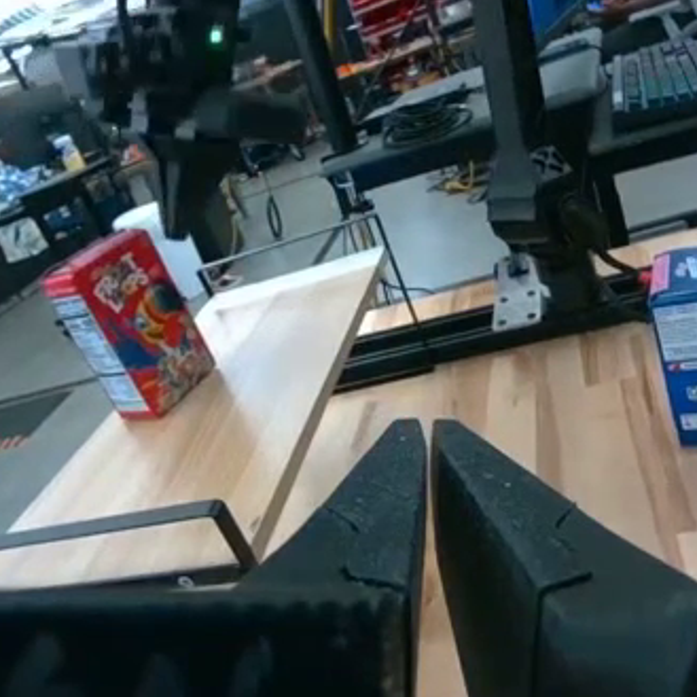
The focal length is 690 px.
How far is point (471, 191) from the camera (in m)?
3.91
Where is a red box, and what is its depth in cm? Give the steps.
Pixel: (126, 314)
Endpoints: (89, 249), (173, 403)
Size in the image = sqrt((173 - 89)^2 + (403 - 249)^2) = 175 px
True size: about 12.5 cm
Distance from the camera = focal length * true size / size in the image = 690 * 12.5 / 175 = 49.3 cm
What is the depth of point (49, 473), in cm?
280.8
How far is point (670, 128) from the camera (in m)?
0.95
